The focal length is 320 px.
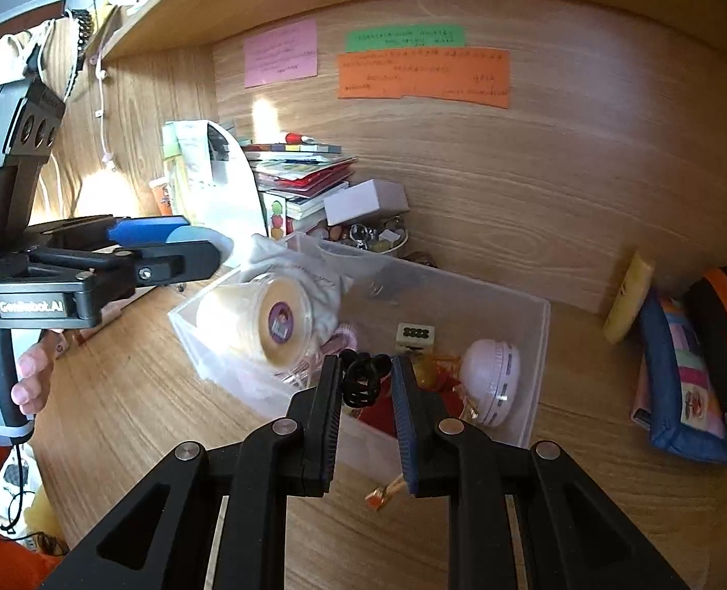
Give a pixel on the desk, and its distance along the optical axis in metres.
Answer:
(153, 399), 0.240 metres

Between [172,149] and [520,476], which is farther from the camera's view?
[172,149]

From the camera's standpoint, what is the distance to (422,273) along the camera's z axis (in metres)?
0.270

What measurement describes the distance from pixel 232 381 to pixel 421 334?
16.6cm

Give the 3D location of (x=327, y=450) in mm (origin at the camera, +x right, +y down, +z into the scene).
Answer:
(-9, 40, 75)

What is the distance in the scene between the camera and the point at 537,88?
231mm

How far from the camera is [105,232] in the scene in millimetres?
155

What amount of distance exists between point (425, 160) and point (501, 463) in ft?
1.119

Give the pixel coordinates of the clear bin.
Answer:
(533,358)

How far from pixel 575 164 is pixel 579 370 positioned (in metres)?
0.207

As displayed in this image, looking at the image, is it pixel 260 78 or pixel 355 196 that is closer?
pixel 355 196

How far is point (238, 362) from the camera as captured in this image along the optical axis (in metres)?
0.187

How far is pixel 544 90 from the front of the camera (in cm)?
22.9

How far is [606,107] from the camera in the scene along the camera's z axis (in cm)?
19.9

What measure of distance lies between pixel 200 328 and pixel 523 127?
34.8 cm

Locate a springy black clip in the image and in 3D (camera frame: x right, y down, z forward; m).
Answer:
(364, 376), at (0.000, 0.032, 0.124)

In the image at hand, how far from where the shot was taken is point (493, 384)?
0.187 meters

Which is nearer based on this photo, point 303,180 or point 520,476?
point 520,476

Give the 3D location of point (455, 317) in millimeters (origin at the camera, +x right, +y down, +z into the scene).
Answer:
(82, 21, 279)

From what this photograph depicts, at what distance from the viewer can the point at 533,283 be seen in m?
0.344
